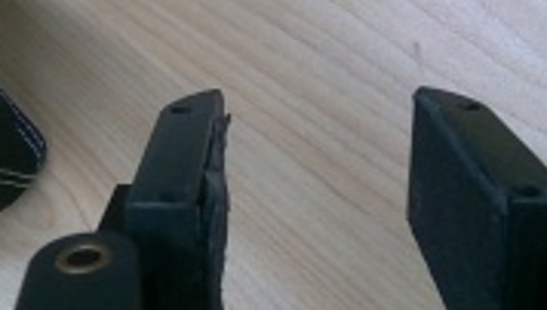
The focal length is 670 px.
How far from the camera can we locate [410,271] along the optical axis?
18.2cm

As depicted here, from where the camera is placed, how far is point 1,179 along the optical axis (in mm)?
168

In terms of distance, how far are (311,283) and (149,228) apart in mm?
114

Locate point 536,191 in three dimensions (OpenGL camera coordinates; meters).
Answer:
(0.029, -0.004, -0.074)

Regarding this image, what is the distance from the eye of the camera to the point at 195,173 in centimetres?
8.1

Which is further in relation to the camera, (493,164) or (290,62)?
(290,62)

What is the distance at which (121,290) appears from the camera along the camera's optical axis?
2.60 inches

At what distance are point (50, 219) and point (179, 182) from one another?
0.125 meters

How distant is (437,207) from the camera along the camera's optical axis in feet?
0.310

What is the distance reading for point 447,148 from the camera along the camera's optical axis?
0.089 m

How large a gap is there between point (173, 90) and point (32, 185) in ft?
0.160

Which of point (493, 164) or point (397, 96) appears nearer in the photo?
point (493, 164)

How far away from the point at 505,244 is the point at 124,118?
0.458 ft

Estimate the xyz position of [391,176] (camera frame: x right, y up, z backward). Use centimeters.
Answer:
(3.2, -0.6, -18.6)

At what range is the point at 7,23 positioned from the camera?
7.92 inches

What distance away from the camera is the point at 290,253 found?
7.28 inches

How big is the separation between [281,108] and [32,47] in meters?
0.078

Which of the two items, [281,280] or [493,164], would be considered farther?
[281,280]

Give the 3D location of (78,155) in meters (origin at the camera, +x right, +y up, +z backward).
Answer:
(-0.057, 0.000, -0.193)

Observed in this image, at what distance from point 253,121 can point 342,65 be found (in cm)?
3.0

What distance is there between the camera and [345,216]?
185 millimetres
